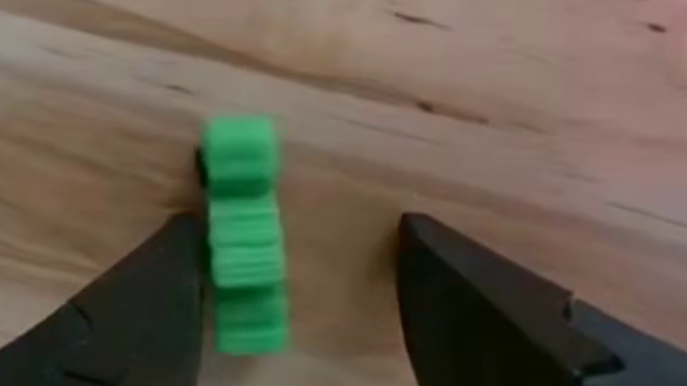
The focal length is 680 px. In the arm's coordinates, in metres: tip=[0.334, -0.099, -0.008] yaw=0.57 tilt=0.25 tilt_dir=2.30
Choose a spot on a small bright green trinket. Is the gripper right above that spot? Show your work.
Small bright green trinket: at (242, 231)
Where the gripper would land: (309, 241)
Gap right in the image ≈ -0.009 m
Gap up in the image ≈ 0.004 m
Image right, in the arm's axes = (cos(yaw), sin(yaw)) = (cos(0.57), sin(0.57)) = (0.842, 0.540)
Image up, in the arm's axes = (-sin(yaw), cos(yaw)) = (-0.540, 0.842)
Move = gap right × image right + gap up × image up = -0.009 × (0.842, 0.540) + 0.004 × (-0.540, 0.842) = (-0.010, -0.001) m
New position = tip + move = (0.334, -0.099) + (-0.010, -0.001) = (0.324, -0.100) m
Length of the move = √((-0.010)² + (-0.001)²) = 0.010 m
Lined up (within 0.02 m)? 0.010 < 0.02, so yes
